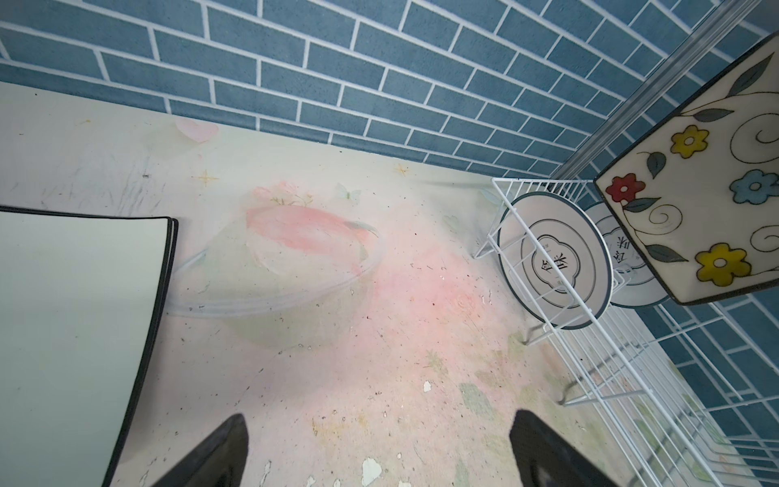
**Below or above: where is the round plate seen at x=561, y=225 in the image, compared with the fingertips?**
The round plate seen at x=561, y=225 appears above the fingertips in the image.

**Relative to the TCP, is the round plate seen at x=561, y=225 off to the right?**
Yes.

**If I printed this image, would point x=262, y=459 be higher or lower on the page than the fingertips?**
In the image, point x=262, y=459 appears lower than the fingertips.

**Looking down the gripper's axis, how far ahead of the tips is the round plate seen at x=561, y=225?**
0.267 m along the approach axis.

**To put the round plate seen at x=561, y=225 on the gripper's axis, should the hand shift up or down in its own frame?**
Go down.

